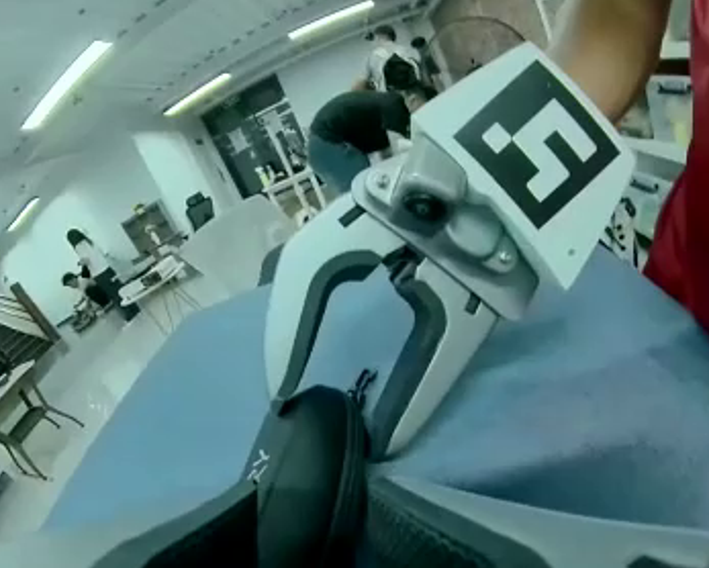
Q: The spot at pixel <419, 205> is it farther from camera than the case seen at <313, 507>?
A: yes
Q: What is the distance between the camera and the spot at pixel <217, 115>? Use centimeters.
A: 523.2 cm.
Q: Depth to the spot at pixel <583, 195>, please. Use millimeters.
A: Maybe 115 mm.
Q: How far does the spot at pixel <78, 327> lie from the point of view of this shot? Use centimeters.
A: Looks like 392.1 cm.
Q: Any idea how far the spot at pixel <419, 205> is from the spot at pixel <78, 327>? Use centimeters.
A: That's roughly 598.0 cm.
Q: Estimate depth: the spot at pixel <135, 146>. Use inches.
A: Its depth is about 151.4 in.
